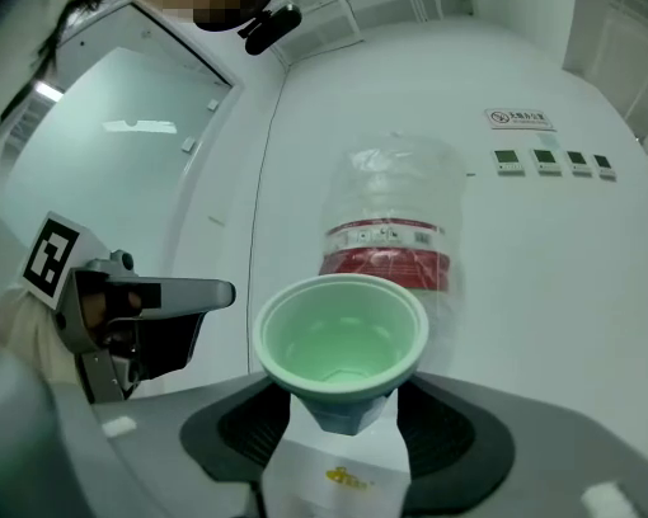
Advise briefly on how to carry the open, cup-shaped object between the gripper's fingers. Keep it upright and grip it gently.
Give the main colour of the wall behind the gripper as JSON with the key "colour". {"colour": "white"}
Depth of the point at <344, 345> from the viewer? roughly 10.2 centimeters
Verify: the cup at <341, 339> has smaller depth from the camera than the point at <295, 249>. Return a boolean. true
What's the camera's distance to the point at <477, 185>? roughly 43.8 centimeters
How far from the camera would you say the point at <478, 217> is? roughly 41.8 centimeters
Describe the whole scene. A gripper with black fingers holds a pale green cup-shaped object in a white-walled room. Behind it is a large clear plastic container with a red and white label, and a device carrying a black-and-white square marker is on the left. Four small panels and a sign are mounted on the wall at the upper right, and a large glass pane is at the upper left.
